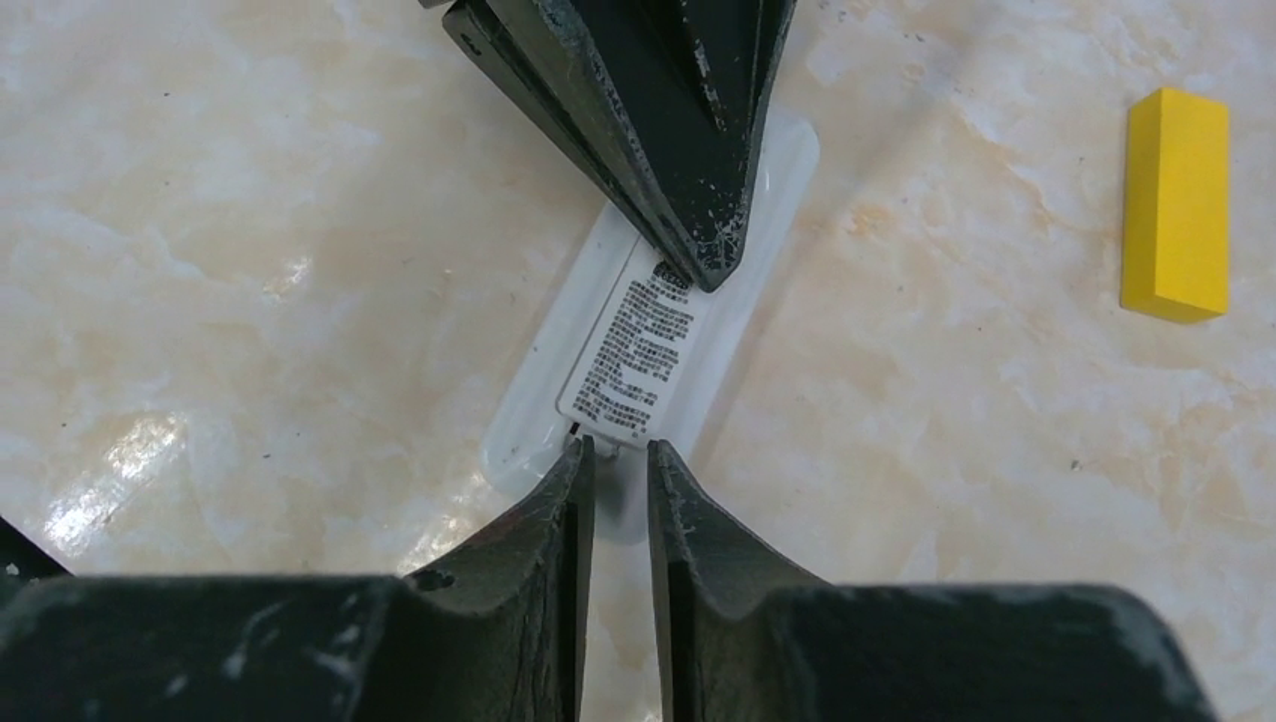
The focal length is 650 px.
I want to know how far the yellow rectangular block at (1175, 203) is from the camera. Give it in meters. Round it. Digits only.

0.20

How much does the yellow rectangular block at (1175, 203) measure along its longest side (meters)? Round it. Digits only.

0.08

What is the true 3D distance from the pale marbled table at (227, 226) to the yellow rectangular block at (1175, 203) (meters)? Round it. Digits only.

0.28

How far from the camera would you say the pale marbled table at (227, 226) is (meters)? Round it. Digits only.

0.17

